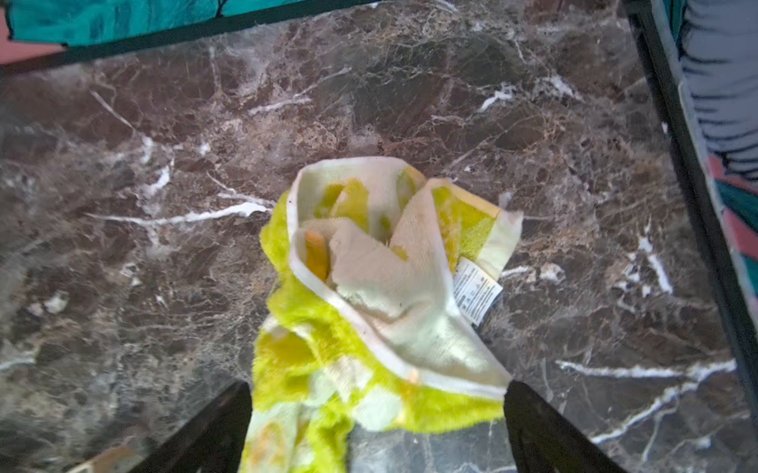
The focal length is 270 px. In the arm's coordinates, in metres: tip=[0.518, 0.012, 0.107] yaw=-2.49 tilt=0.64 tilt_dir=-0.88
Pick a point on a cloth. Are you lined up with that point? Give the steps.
Cloth: pixel (372, 353)
Spot straight below the gripper: (378, 364)
Offset right in the image ~ -0.003 m
Offset up in the image ~ 0.005 m
Image right, in the arm's axes = (cos(yaw), sin(yaw)) = (cos(-2.49), sin(-2.49)) = (-0.795, -0.606)
Image up, in the arm's axes = (-sin(yaw), cos(yaw)) = (0.606, -0.795)
Move = offset right * image right + offset up * image up = -0.003 * (-0.795, -0.606) + 0.005 * (0.606, -0.795) = (0.005, -0.002) m
Goal = tip + move = (0.518, 0.012) + (0.005, -0.002) = (0.523, 0.010) m
Distance to move = sqrt(0.005**2 + (-0.002)**2) = 0.005 m
Lined up (within 0.02 m)? 0.005 < 0.02, so yes
